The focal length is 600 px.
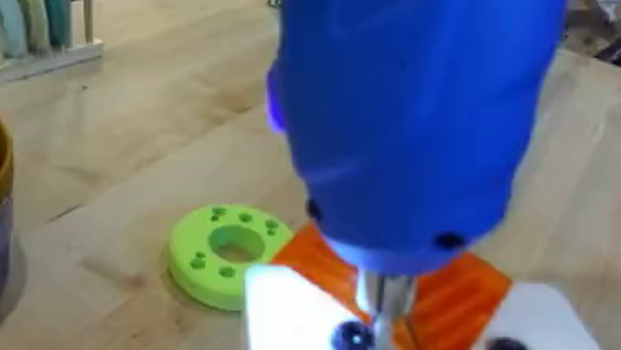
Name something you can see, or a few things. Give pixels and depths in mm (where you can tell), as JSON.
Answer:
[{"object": "dark screw", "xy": [353, 337]}, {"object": "green disc", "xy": [226, 251], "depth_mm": 410}]

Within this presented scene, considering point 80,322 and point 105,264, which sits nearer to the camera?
point 80,322

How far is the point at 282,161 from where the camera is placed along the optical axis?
529 millimetres

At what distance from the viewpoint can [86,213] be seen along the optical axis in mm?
420

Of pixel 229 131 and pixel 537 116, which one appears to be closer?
pixel 229 131

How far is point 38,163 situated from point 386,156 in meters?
0.426

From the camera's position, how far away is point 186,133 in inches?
21.04

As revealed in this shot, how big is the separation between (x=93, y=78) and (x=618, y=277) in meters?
0.489

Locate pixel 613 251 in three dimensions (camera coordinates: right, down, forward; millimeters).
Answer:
(239, 62, 523)

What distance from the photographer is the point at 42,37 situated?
544 millimetres

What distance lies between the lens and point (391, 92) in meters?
0.091

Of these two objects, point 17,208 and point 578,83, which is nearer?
point 17,208

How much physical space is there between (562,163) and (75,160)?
1.513 feet

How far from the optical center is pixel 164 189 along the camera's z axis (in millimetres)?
462

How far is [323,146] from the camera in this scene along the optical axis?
102 mm

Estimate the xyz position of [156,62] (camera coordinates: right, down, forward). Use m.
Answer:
(-0.167, -0.123, 0.642)

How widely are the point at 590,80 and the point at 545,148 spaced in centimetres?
24.0

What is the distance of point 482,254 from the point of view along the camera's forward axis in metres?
0.484
